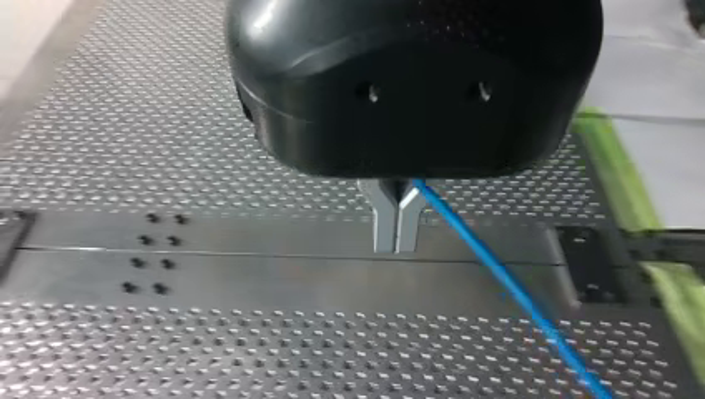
* **3D distance between pixel (231, 112) and pixel (409, 368):** 42.1 cm
* **depth of pixel (409, 368):** 46.2 cm
* **pixel (253, 226) vs pixel (231, 112) nearer camera:** pixel (253, 226)
* **measured depth of pixel (125, 281):** 50.3 cm
* **pixel (567, 298) camera range:** 51.4 cm
* **estimated depth of pixel (205, 291):** 50.4 cm
